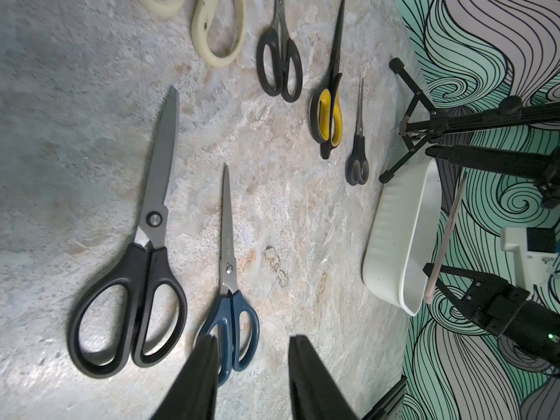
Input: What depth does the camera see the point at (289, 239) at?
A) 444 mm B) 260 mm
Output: B
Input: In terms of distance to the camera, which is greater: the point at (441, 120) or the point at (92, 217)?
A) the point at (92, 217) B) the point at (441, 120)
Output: B
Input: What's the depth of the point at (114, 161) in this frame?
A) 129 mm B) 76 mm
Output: A
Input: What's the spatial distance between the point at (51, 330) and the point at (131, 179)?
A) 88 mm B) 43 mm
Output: A
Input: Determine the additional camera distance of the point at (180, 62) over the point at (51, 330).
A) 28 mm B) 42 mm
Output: B
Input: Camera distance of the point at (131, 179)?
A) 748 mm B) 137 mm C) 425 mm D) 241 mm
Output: B
